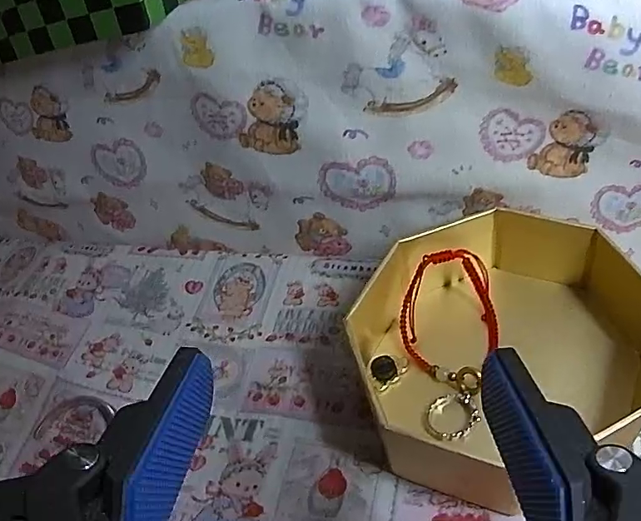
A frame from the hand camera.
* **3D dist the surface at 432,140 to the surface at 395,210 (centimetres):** 4.4
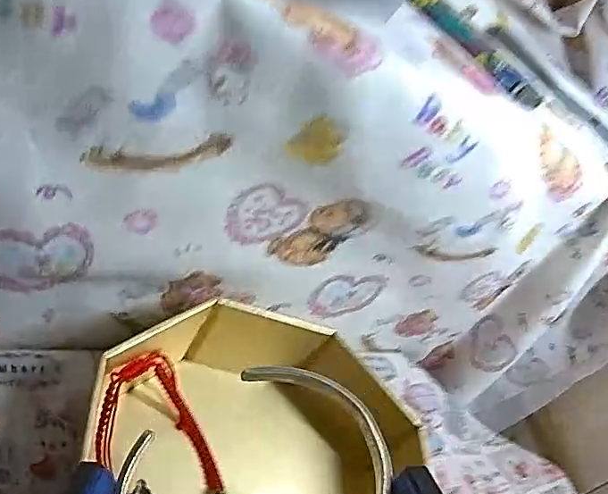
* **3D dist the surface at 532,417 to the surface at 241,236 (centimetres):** 30.2
